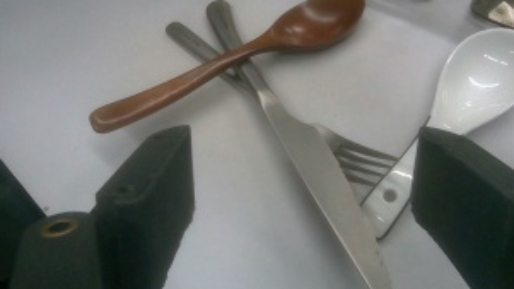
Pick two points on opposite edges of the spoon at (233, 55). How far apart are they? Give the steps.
Real size ≈ 17.4 cm
Endpoints: (93, 111), (363, 5)
Apparent size = √((363 − 93)² + (111 − 5)²) = 290 px
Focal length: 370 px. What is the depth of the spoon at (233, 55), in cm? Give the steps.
Depth = focal length × real size / apparent size = 370 × 17.4 / 290 = 22.2 cm
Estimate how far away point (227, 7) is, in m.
0.269
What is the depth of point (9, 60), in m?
0.275
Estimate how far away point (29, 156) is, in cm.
22.4
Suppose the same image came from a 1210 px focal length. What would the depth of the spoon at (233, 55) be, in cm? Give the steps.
Depth = focal length × real size / apparent size = 1210 × 17.4 / 290 = 72.6 cm
